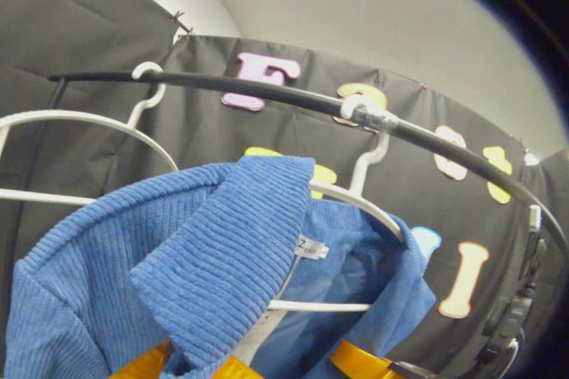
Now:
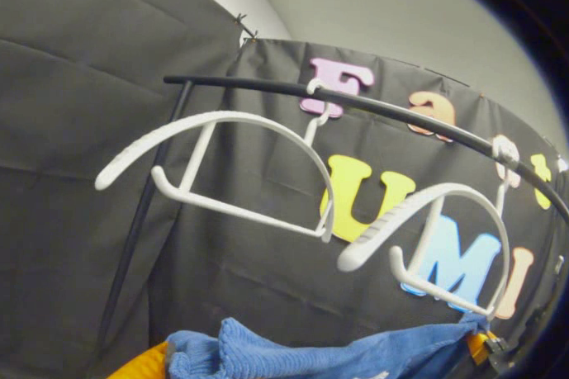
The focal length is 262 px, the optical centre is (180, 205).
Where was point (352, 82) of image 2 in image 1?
[277, 75]
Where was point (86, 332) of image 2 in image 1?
hidden
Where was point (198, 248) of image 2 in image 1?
hidden
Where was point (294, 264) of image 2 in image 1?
hidden
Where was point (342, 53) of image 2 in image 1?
[272, 47]
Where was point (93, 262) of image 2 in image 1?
[16, 253]
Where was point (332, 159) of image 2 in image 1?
[248, 152]
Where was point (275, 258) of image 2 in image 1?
hidden
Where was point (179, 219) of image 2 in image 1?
hidden
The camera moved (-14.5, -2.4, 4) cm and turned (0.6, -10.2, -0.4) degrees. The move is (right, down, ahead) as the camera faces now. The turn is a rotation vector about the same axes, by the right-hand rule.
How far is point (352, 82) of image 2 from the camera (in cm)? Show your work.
In image 1: (277, 75)
Lens distortion: too large to triangulate
Estimated depth ≈ 82.6 cm
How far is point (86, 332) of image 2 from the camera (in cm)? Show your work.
In image 1: hidden, so can't triangulate
Estimated depth ≈ 89.6 cm
